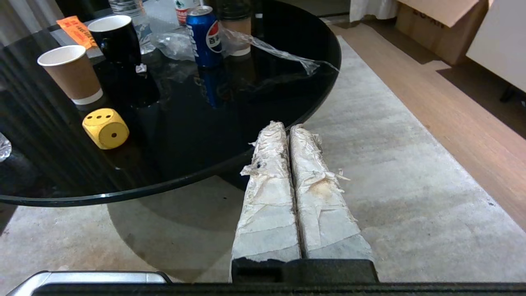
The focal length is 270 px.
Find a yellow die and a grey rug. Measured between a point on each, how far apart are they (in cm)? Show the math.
Yellow die: at (104, 126), depth ≈ 40.2 cm
Grey rug: at (442, 235), depth ≈ 73.7 cm
Gap across the image ≈ 80.0 cm
Depth gap = 73.7 - 40.2 = 33.5 cm
Distance = √(gap across the image² + depth gap²) = √(80.0² + 33.5²) = 86.7 cm
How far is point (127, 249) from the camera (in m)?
0.764
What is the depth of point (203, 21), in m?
0.534
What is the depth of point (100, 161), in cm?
41.4
